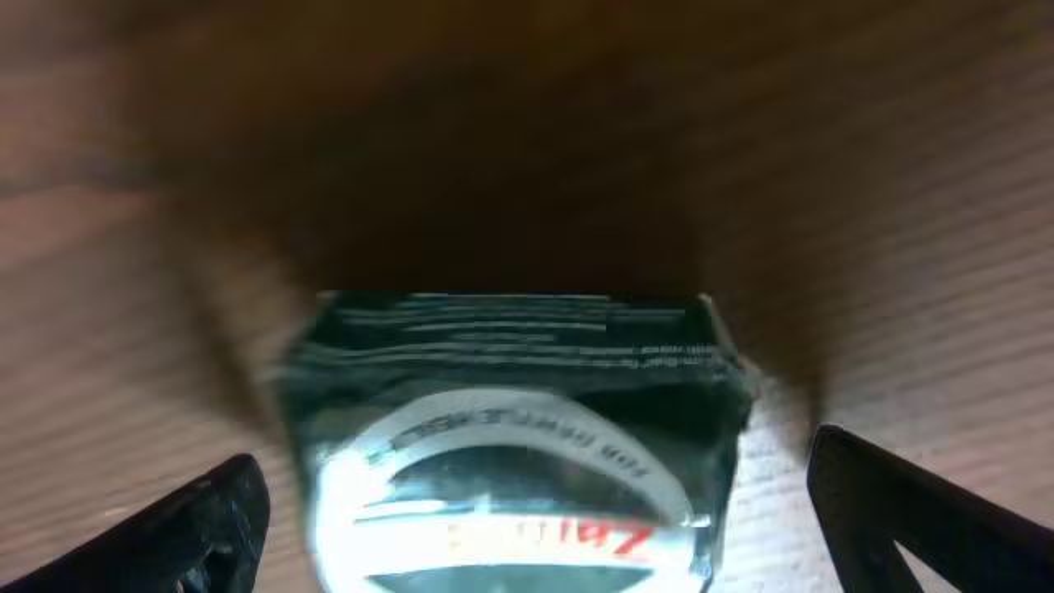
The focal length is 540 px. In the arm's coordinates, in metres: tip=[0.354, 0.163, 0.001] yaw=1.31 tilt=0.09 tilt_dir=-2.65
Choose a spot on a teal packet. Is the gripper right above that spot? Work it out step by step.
Teal packet: pixel (514, 422)
Going straight down, the gripper lands at: (521, 490)
Gap right in the image: about 0.000 m
Gap up in the image: about 0.026 m
Image right, in the arm's axes = (cos(yaw), sin(yaw)) = (cos(1.31), sin(1.31)) = (0.258, 0.966)
Image up, in the arm's axes = (-sin(yaw), cos(yaw)) = (-0.966, 0.258)
Move = gap right * image right + gap up * image up = 0.000 * (0.258, 0.966) + 0.026 * (-0.966, 0.258) = (-0.025, 0.007) m
Goal = tip + move = (0.354, 0.163) + (-0.025, 0.007) = (0.329, 0.170) m
Distance to move = sqrt((-0.025)^2 + 0.007^2) = 0.026 m
Lined up (within 0.02 m)? 0.026 >= 0.02, so no
